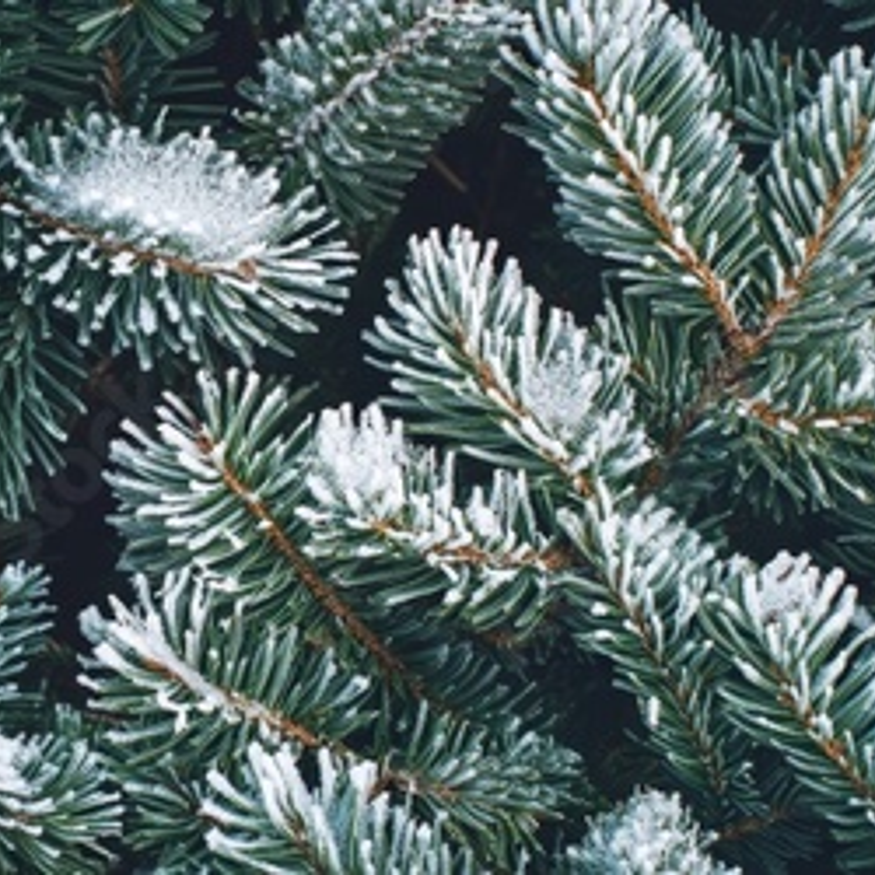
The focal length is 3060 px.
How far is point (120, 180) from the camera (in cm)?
82.9
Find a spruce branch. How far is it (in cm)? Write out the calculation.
Position in the image: (264, 537)
Edge pixels: (127, 425), (502, 701)
Apparent size = √((502 − 127)² + (701 − 425)²) = 466 px
Physical size ≈ 12.1 cm
Distance from the camera = focal length × physical size ÷ apparent size = 3060 × 12.1 ÷ 466 = 79.5 cm
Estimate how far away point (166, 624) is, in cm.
79.1
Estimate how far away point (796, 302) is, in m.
0.791
